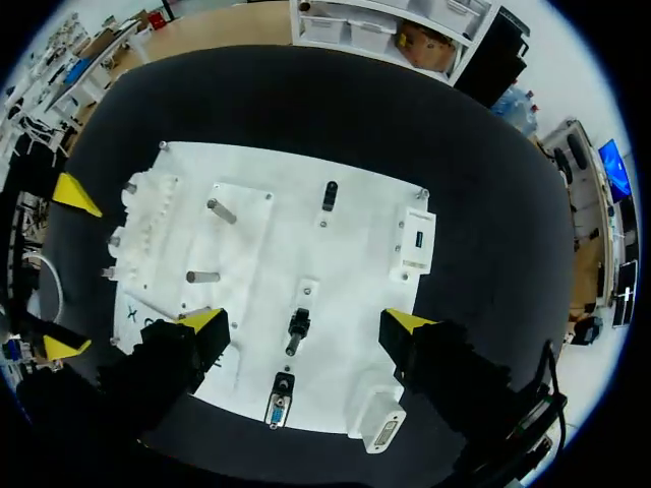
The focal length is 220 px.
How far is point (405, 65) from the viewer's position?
0.951 m

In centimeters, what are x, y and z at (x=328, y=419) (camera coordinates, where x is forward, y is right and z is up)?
(14.4, 1.3, -16.5)

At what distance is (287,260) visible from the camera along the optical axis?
6.68 inches

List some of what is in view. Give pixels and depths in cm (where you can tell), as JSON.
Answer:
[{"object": "small black plug", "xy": [298, 327], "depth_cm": 12.2}, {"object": "white connector block", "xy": [381, 428]}, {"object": "white socket block", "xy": [414, 239], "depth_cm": 15.1}]

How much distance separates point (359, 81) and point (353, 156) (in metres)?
0.122

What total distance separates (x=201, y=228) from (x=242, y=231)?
0.131ft

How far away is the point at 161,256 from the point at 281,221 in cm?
12.3

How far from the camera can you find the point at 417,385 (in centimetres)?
6.1

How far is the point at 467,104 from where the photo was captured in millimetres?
214

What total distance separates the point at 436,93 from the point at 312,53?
18.7cm

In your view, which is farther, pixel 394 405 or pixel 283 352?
pixel 283 352

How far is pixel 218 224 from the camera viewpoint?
17.1 cm

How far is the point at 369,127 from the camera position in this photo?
199 millimetres

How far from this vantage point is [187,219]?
17.4cm

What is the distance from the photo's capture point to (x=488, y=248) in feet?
0.583

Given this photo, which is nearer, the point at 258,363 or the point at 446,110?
the point at 258,363

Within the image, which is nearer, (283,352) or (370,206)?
(283,352)

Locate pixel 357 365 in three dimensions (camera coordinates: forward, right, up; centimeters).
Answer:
(15.3, 3.6, -10.5)
